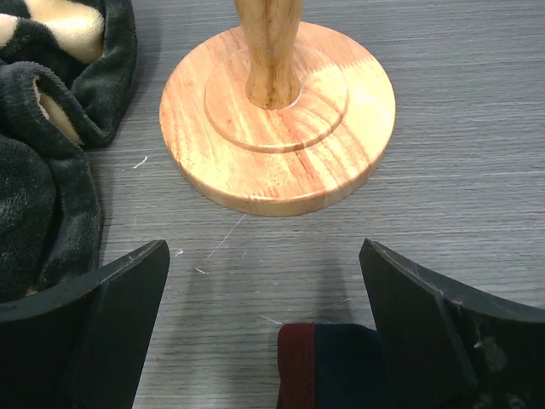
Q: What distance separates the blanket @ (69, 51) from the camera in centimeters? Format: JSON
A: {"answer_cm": 21.4}
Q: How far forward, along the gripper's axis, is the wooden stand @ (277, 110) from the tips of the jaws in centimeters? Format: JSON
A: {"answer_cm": 9.3}
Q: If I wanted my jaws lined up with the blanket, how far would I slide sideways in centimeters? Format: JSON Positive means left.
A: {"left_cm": 12.6}
